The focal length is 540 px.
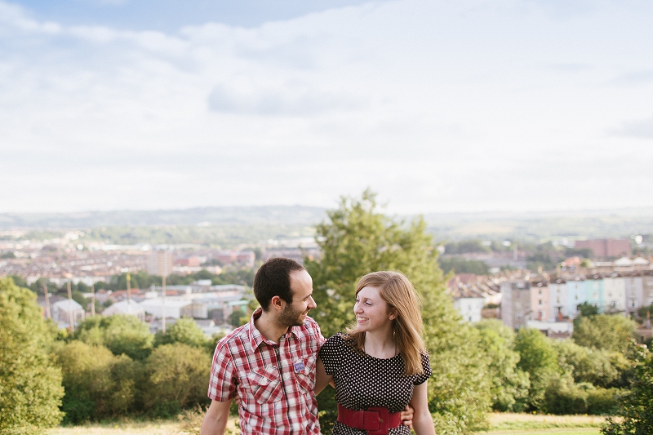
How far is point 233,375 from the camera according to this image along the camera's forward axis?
3.27 m

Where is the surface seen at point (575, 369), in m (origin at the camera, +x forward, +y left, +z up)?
(36.25, -16.55, -10.11)

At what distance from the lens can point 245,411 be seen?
11.0 feet

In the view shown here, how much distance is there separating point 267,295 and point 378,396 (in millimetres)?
941

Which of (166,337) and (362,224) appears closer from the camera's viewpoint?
(362,224)

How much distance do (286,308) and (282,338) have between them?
0.76ft

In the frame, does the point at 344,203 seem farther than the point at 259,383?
Yes

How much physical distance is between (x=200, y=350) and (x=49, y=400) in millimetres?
12653

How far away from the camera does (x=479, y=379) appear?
1421 cm

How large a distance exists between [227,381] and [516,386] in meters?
32.1

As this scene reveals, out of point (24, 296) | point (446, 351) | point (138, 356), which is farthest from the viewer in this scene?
point (138, 356)

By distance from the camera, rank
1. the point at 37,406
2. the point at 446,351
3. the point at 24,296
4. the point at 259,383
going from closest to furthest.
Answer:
1. the point at 259,383
2. the point at 446,351
3. the point at 37,406
4. the point at 24,296

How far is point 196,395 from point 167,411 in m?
1.92

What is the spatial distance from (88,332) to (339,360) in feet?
143

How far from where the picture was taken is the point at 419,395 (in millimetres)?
3510

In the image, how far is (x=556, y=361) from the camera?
3572cm

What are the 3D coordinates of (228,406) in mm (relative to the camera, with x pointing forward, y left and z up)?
(3328, 601, -1158)

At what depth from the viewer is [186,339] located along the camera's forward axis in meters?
38.9

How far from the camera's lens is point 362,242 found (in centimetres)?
1313

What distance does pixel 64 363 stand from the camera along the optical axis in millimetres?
30281

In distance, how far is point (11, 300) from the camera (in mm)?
23344

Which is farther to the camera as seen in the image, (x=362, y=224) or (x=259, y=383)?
(x=362, y=224)

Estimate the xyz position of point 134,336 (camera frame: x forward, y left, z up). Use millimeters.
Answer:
(40125, 14171, -8785)
